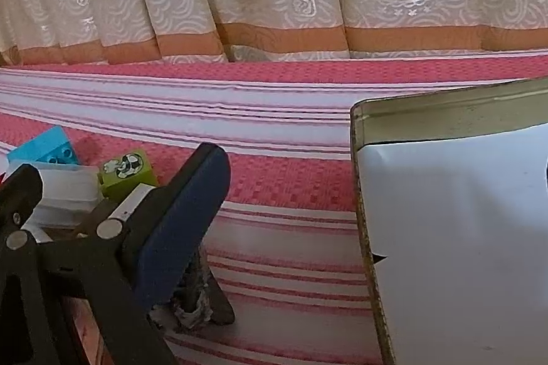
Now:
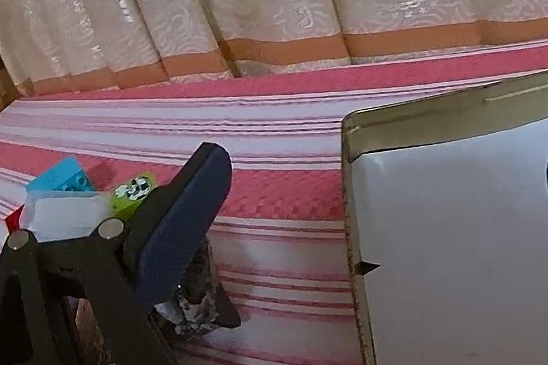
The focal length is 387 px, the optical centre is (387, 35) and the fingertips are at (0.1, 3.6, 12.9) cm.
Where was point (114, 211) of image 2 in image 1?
[102, 187]
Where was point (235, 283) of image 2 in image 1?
[229, 270]
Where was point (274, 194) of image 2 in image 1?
[272, 180]
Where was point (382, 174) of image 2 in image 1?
[386, 167]
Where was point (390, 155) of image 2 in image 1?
[396, 148]
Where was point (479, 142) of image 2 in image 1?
[484, 141]
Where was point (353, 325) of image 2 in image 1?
[360, 317]
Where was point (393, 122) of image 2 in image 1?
[401, 114]
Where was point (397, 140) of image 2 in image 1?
[405, 133]
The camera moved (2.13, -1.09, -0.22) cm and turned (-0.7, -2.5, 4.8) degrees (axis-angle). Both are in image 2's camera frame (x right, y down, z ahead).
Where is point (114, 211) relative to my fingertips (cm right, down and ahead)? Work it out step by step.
Same point in image 1: (102, 187)
Lens distortion: too large to triangulate
Depth ≈ 20.3 cm
Right of the camera ≈ -19.5 cm
Down from the camera ≈ 12.5 cm
Offset = (right, down, depth) − fingertips = (-19.5, 12.5, 20.3) − (0.1, 3.6, 12.9) = (-19.6, 8.9, 7.4) cm
If I closed now, would that point be between the fingertips? no
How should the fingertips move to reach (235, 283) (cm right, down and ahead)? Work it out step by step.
Same point in image 1: (229, 270)
Lens distortion: too large to triangulate
Depth ≈ 18.3 cm
Right of the camera ≈ -9.1 cm
Down from the camera ≈ 14.8 cm
Offset = (right, down, depth) − fingertips = (-9.1, 14.8, 18.3) − (0.1, 3.6, 12.9) = (-9.2, 11.2, 5.4) cm
If I closed now, would that point be between the fingertips? no
